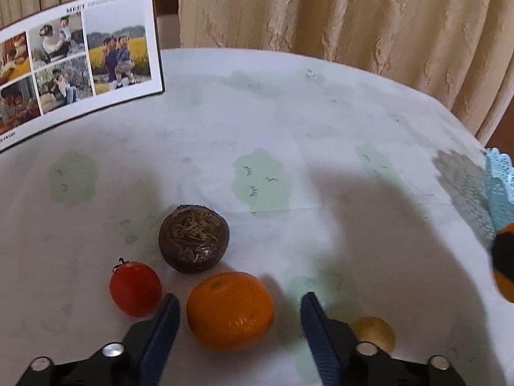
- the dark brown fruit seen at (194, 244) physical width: 3.9 centimetres
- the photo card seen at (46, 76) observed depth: 18.9 centimetres
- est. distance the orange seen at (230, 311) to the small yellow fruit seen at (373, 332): 7.1 centimetres
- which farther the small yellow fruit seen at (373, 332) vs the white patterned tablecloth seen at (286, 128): The white patterned tablecloth
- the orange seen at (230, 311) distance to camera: 10.3 centimetres
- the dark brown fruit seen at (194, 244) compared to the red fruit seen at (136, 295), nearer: The red fruit
